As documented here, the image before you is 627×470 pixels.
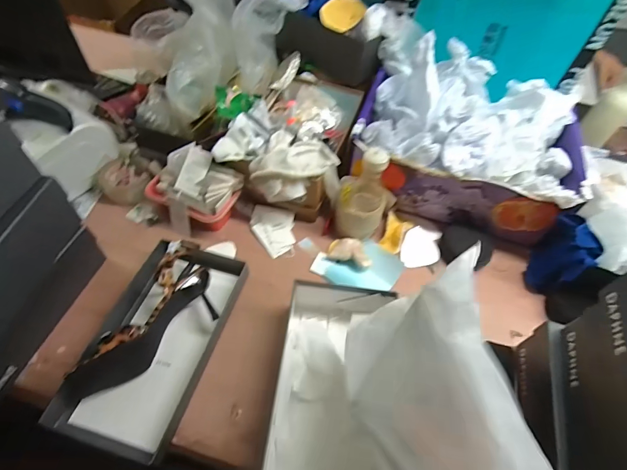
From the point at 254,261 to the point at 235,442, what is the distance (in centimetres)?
28.4

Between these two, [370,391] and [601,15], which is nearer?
[370,391]

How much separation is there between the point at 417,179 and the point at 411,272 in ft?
0.55

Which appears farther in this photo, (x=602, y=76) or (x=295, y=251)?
(x=602, y=76)

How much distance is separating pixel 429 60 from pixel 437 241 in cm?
32.4

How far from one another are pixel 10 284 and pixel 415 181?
0.62m

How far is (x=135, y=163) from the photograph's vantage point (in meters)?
0.73

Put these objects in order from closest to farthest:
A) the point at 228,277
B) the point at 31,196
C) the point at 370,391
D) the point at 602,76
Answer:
the point at 370,391
the point at 31,196
the point at 228,277
the point at 602,76

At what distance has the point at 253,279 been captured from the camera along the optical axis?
0.62 metres

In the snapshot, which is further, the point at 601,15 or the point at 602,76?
the point at 602,76

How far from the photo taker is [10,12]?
67.8cm

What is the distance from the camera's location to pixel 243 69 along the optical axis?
27.03 inches

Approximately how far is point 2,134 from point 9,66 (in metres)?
0.43

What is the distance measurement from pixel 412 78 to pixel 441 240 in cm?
30.8

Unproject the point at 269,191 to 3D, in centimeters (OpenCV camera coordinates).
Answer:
(-7.8, -7.6, 63.0)

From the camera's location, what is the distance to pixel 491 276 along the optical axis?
666 millimetres

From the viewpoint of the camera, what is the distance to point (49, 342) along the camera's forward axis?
1.812 feet

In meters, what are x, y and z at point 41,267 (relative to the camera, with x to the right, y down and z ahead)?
(-0.380, 0.045, 0.500)

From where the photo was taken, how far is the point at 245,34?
663 millimetres

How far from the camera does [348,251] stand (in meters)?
0.63

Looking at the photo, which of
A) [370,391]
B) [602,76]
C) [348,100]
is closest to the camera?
[370,391]

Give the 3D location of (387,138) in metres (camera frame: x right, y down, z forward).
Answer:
(0.132, -0.173, 0.641)

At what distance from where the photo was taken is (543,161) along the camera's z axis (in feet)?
2.09
